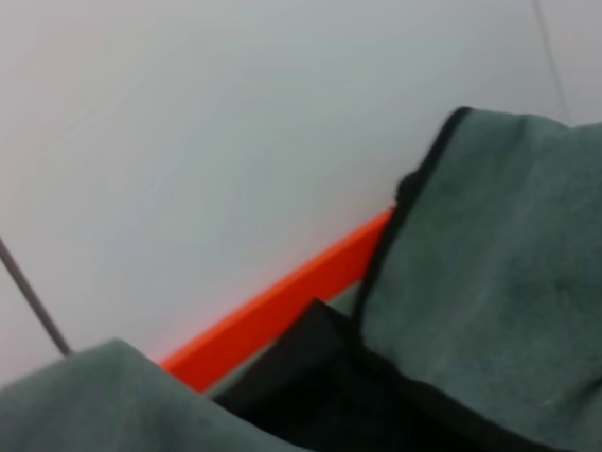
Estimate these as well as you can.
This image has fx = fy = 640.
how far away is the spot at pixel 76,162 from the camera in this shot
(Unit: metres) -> 0.292 meters
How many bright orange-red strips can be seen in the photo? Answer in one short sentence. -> There is one bright orange-red strip.
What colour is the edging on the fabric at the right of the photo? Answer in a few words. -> Black or very dark
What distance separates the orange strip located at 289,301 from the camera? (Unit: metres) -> 0.350 meters
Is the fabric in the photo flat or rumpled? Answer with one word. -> Rumpled
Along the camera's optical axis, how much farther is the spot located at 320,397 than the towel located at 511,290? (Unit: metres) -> 0.053 meters
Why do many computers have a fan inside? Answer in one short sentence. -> A fan moves air through the computer to keep its parts from overheating.
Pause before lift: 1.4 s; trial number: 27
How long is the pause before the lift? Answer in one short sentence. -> The pause before the lift is 1.4 s.
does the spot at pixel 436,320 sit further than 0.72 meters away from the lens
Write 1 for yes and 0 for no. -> 0
